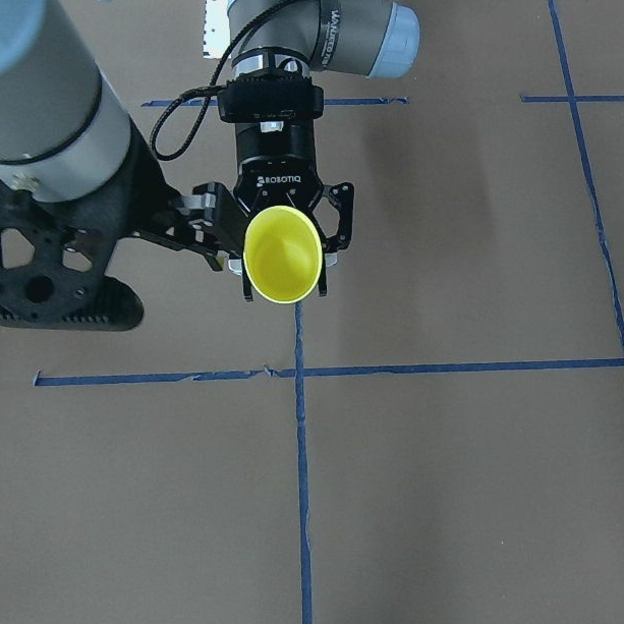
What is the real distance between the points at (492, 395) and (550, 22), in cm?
60.3
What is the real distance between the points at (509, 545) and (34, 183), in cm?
62.7
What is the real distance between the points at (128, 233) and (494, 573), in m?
0.557
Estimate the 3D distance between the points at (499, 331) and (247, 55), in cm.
44.6
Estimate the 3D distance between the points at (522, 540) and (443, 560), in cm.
9.1
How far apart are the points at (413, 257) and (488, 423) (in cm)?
22.9
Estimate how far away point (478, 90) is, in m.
1.016
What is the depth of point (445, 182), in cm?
95.6
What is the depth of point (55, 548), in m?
0.747
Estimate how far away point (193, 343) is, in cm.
84.5
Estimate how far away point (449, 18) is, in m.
1.069
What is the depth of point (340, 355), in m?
0.843
